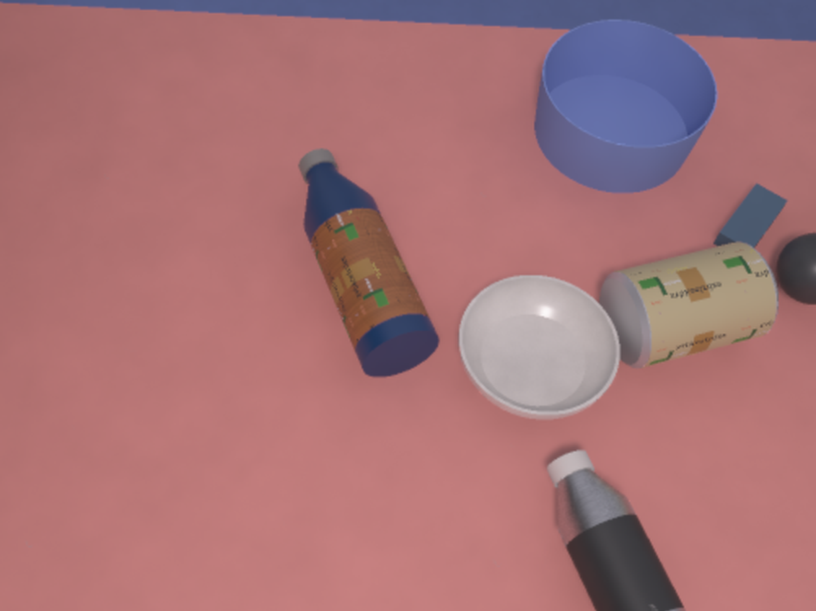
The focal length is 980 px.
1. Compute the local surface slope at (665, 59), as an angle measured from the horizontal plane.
86°
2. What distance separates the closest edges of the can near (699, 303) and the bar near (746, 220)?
3.4 cm
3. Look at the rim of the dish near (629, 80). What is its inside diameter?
14.3 cm
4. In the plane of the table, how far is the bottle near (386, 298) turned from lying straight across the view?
68°
